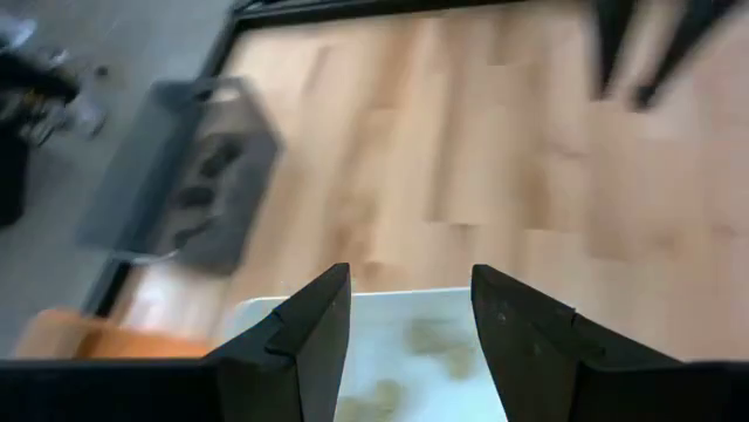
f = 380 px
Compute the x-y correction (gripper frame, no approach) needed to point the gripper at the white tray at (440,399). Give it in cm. right by 3.5 and down by 16.4
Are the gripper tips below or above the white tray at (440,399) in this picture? above
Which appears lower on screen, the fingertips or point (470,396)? point (470,396)
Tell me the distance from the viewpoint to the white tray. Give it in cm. 27.4
